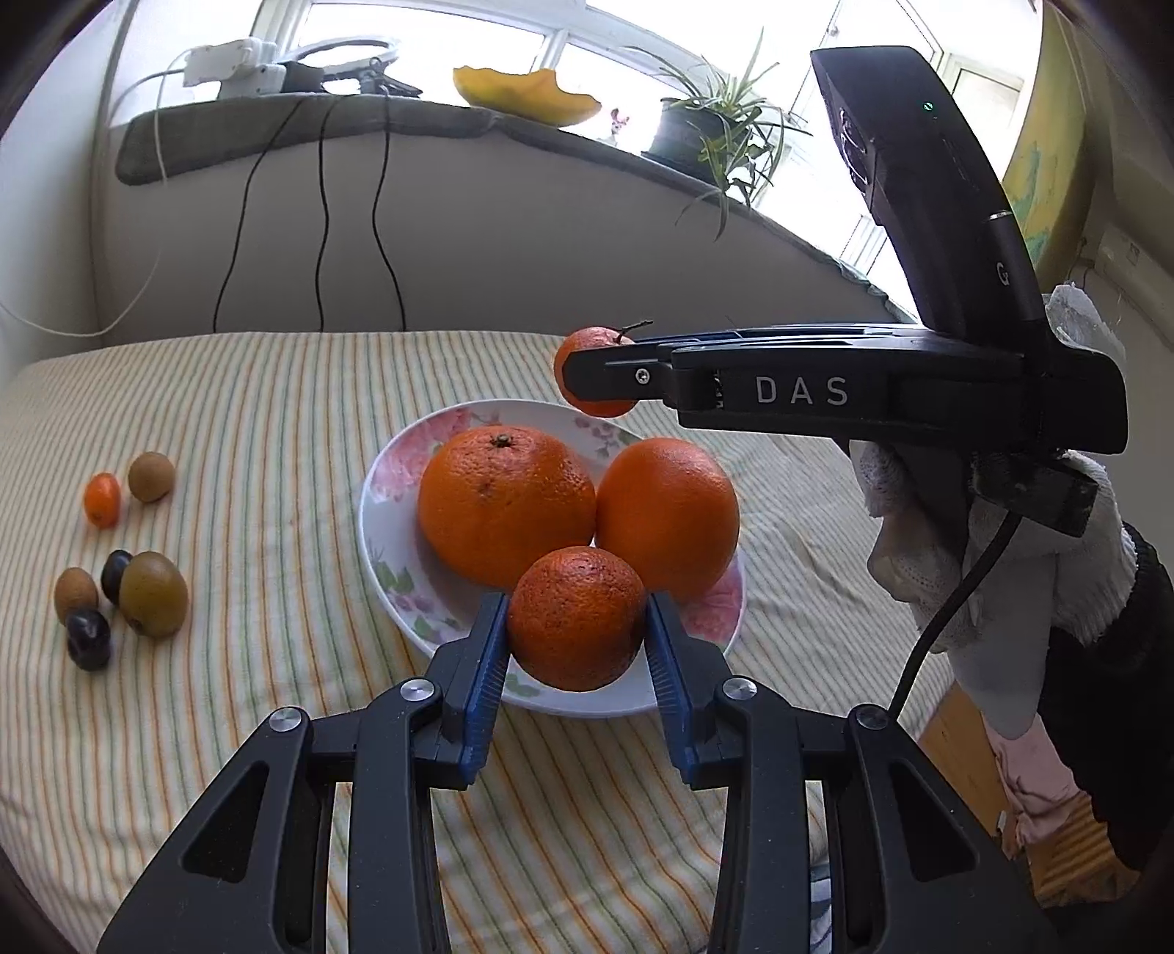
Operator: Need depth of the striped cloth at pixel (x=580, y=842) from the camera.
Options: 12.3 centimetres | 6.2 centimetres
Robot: 12.3 centimetres
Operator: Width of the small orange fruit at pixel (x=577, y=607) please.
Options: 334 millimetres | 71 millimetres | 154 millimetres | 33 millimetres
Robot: 33 millimetres
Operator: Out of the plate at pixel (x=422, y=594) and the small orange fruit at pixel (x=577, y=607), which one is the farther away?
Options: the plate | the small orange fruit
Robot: the plate
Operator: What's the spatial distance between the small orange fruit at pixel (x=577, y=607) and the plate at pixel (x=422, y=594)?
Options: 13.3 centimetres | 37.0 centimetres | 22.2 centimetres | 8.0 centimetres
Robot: 8.0 centimetres
